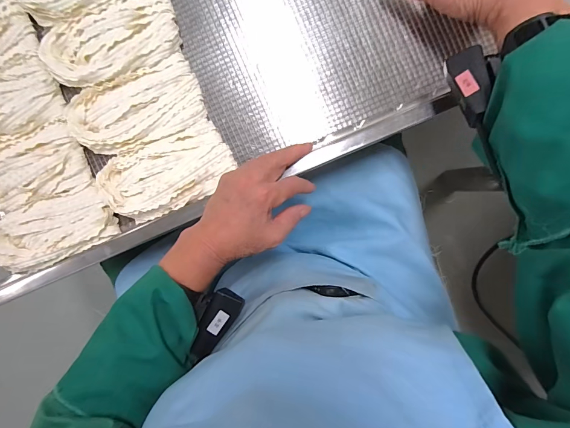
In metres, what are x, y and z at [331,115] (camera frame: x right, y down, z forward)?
(0.054, -0.118, 0.420)

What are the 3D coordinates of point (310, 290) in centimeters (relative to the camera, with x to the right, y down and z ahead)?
(2.5, 8.2, 37.2)

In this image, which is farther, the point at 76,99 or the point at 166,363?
the point at 76,99

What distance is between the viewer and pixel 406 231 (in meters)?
0.431

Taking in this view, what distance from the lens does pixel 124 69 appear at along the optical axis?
0.378 m

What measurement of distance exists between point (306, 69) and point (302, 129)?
0.236ft

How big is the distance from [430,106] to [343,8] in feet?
0.498

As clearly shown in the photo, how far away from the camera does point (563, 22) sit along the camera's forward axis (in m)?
0.282

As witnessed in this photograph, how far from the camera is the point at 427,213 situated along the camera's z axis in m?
1.118

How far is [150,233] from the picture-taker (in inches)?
15.69

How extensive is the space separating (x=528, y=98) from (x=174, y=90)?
0.330 m

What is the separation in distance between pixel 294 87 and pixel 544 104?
0.791 ft

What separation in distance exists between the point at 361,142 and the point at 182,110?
20.9cm

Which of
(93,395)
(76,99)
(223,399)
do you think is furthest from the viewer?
(76,99)

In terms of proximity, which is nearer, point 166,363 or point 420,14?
point 166,363

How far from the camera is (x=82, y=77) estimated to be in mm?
374

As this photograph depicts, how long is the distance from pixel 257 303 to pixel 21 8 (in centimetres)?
43.9

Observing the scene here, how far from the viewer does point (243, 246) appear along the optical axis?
34.9cm

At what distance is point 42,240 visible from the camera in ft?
1.266

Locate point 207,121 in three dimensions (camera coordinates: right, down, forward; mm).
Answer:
(-91, -107, 392)

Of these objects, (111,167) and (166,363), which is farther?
(111,167)

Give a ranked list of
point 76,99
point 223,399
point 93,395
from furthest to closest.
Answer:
1. point 76,99
2. point 93,395
3. point 223,399

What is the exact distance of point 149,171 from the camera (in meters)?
0.385
